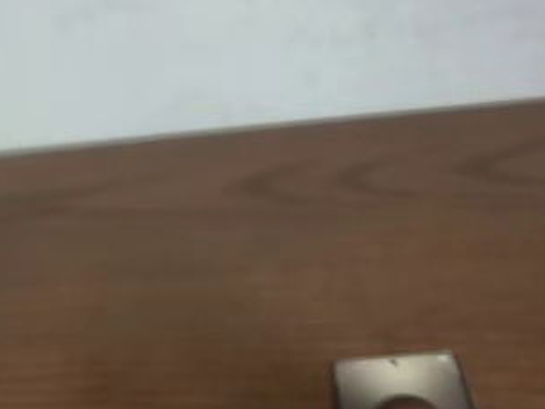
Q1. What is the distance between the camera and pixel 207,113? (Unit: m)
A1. 0.593

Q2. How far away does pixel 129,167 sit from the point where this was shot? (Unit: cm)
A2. 56.6

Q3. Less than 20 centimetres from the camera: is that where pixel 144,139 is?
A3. No.

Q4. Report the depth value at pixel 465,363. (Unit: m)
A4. 0.369

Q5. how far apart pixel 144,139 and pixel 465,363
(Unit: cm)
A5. 38.6

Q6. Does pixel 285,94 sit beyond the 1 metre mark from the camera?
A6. No.

